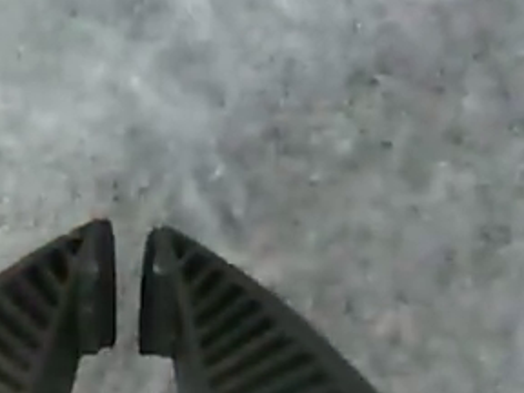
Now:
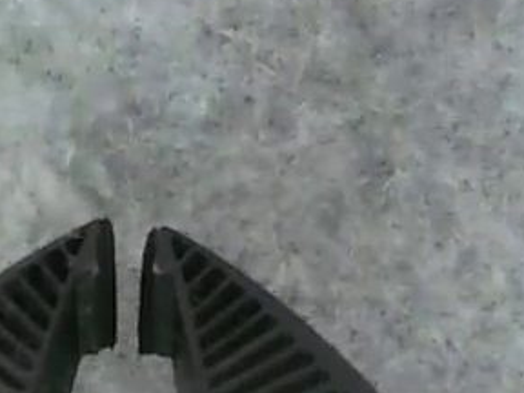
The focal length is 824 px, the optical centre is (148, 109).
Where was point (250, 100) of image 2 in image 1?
[388, 147]
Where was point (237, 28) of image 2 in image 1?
[388, 76]
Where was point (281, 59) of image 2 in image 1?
[424, 113]
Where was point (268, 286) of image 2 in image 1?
[372, 330]
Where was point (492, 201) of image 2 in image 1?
out of view
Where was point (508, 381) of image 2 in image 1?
out of view
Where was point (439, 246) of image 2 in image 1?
out of view
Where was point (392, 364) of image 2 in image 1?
out of view
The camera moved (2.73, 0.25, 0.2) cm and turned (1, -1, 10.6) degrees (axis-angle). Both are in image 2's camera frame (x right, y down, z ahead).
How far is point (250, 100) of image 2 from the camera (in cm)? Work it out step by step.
In image 1: (388, 147)
Lens distortion: small
Without the rotation = (388, 147) rotated by (-1, 1, -10.6) degrees = (408, 115)
Shift in x = 408 - 250 = 158 px
Pixels from centre = 408 - 148 = 260 px
Depth = (focal length * move right - pixels from centre * move ahead) / shift = (824 * 2.73 - 260 * 0.2) / 158 = (2249.52 - 52) / 158 = 2197.52 / 158 = 13.9 cm
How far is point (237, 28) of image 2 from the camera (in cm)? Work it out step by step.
In image 1: (388, 76)
Lens distortion: small
Without the rotation = (388, 76) rotated by (-1, 1, -10.6) degrees = (394, 45)
Shift in x = 394 - 237 = 157 px
Pixels from centre = 394 - 148 = 246 px
Depth = (focal length * move right - pixels from centre * move ahead) / shift = (824 * 2.73 - 246 * 0.2) / 157 = (2249.52 - 49.2) / 157 = 2200.32 / 157 = 14.0 cm
